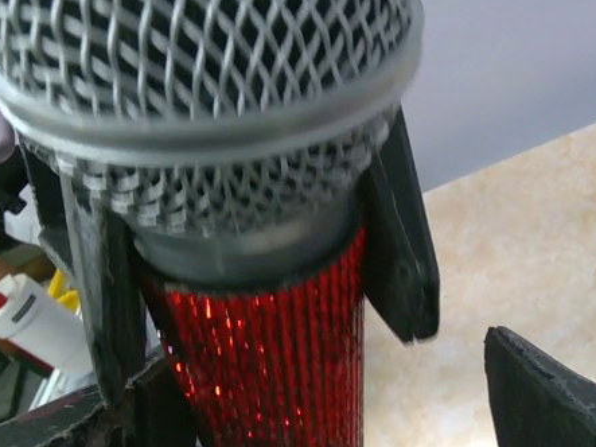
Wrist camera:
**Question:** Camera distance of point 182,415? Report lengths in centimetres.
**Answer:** Somewhere near 12.3 centimetres.

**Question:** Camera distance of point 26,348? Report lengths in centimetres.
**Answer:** Close to 83.1 centimetres.

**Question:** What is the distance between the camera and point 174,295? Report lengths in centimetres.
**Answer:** I'd say 8.3 centimetres.

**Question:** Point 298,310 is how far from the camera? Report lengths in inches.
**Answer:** I'd say 3.4 inches.

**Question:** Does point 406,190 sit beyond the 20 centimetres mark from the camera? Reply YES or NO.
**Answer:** NO

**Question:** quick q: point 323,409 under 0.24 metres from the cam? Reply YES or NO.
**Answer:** YES

